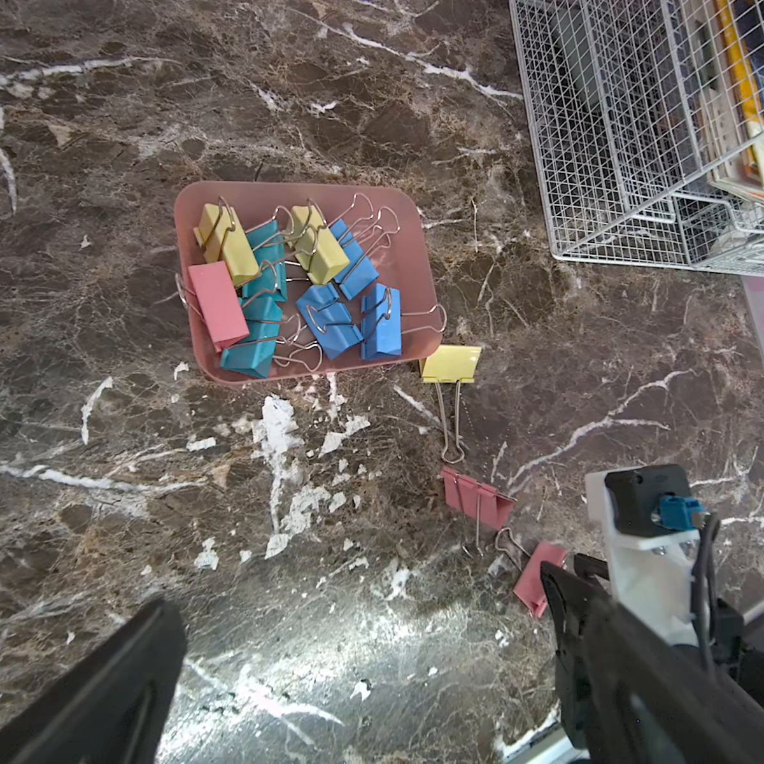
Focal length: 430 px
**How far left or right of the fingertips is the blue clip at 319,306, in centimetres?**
Left: 4.9cm

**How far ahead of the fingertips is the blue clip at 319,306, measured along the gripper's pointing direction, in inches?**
9.9in

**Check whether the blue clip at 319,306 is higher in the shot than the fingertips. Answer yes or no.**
Yes

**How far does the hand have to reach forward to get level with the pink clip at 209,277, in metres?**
0.221m

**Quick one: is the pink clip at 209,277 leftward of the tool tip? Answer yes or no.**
Yes

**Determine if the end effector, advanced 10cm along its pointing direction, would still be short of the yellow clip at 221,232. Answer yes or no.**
Yes

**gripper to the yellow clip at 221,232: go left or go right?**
Left

